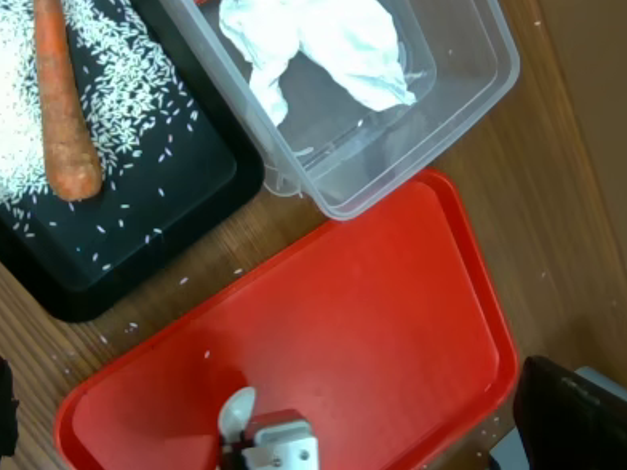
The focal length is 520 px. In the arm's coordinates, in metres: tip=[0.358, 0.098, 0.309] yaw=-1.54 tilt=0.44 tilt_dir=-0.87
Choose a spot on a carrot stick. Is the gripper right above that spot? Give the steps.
Carrot stick: pixel (72, 173)
Spot straight below the gripper: (122, 168)
Error right in the image ≈ -0.034 m
Error up in the image ≈ 0.002 m
Image right, in the arm's axes = (cos(yaw), sin(yaw)) = (cos(-1.54), sin(-1.54)) = (0.031, -1.000)
Image up, in the arm's axes = (-sin(yaw), cos(yaw)) = (1.000, 0.031)
Move = error right × image right + error up × image up = -0.034 × (0.031, -1.000) + 0.002 × (1.000, 0.031) = (0.001, 0.034) m
Target = tip + move = (0.358, 0.098) + (0.001, 0.034) = (0.359, 0.132) m
Distance to move = √(0.001² + 0.034²) = 0.034 m
Lined up (within 0.02 m)? 0.034 ≥ 0.02, so no
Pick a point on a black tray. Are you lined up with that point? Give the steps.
Black tray: pixel (208, 179)
Spot straight below the gripper: (122, 168)
Error right in the image ≈ 0.067 m
Error up in the image ≈ -0.012 m
Image right, in the arm's axes = (cos(yaw), sin(yaw)) = (cos(-1.54), sin(-1.54)) = (0.031, -1.000)
Image up, in the arm's axes = (-sin(yaw), cos(yaw)) = (1.000, 0.031)
Move = error right × image right + error up × image up = 0.067 × (0.031, -1.000) + (-0.012) × (1.000, 0.031) = (-0.010, -0.067) m
Target = tip + move = (0.358, 0.098) + (-0.010, -0.067) = (0.348, 0.031) m
Distance to move = √((-0.010)² + (-0.067)²) = 0.068 m
Lined up (within 0.02 m)? 0.068 ≥ 0.02, so no
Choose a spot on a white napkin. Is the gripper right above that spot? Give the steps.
White napkin: pixel (296, 7)
Spot straight below the gripper: (122, 168)
Error right in the image ≈ 0.124 m
Error up in the image ≈ 0.117 m
Image right, in the arm's axes = (cos(yaw), sin(yaw)) = (cos(-1.54), sin(-1.54)) = (0.031, -1.000)
Image up, in the arm's axes = (-sin(yaw), cos(yaw)) = (1.000, 0.031)
Move = error right × image right + error up × image up = 0.124 × (0.031, -1.000) + 0.117 × (1.000, 0.031) = (0.121, -0.120) m
Target = tip + move = (0.358, 0.098) + (0.121, -0.120) = (0.479, -0.022) m
Distance to move = √(0.121² + (-0.120)²) = 0.170 m
Lined up (within 0.02 m)? 0.170 ≥ 0.02, so no
